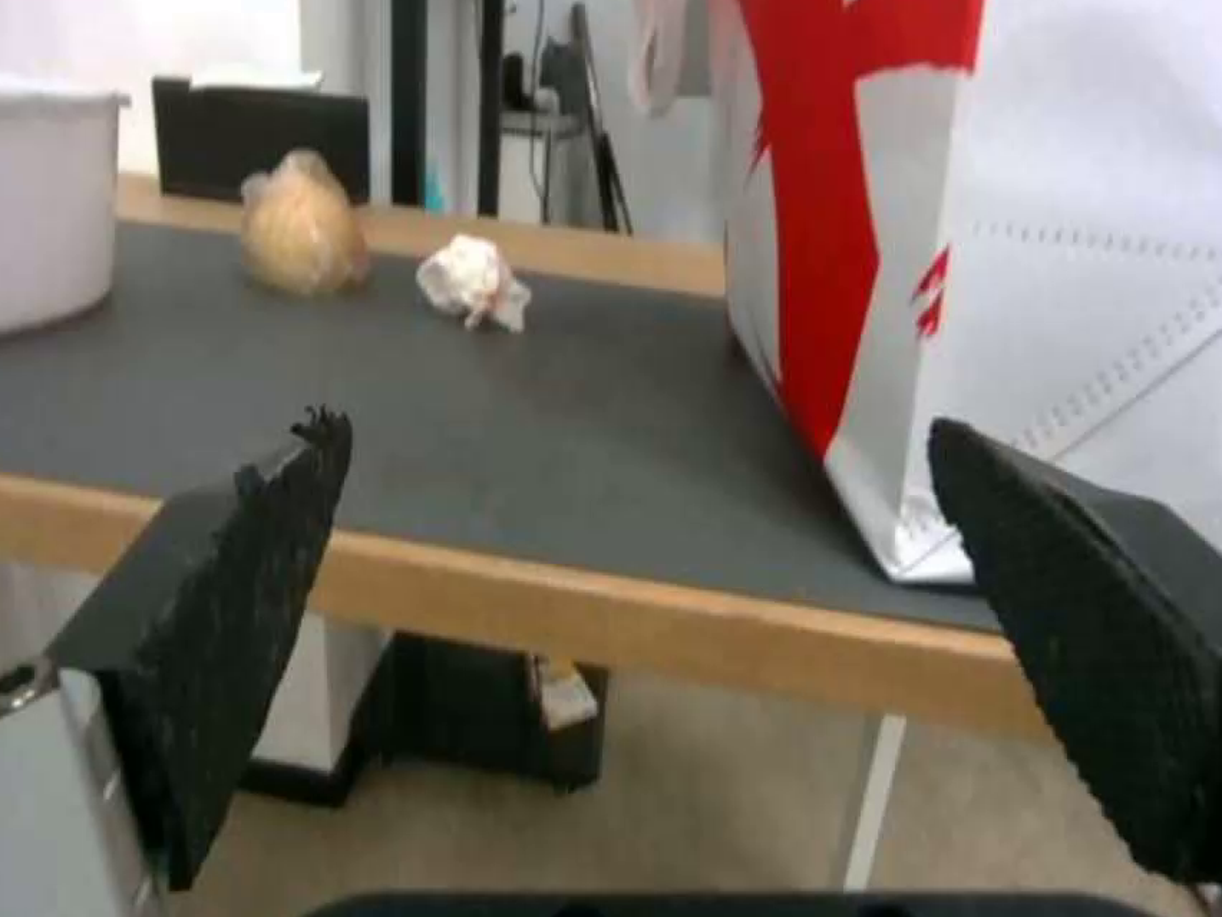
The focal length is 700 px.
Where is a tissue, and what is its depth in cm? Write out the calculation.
Pixel: (472, 279)
Opposite edges: (448, 315), (510, 265)
Apparent size = √((510 - 448)² + (315 - 265)²) = 80 px
Actual size ≈ 5.0 cm
Depth = focal length × actual size / apparent size = 700 × 5.0 / 80 = 43.8 cm
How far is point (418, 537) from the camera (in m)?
0.249
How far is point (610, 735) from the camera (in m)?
1.353
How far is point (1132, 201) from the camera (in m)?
0.215
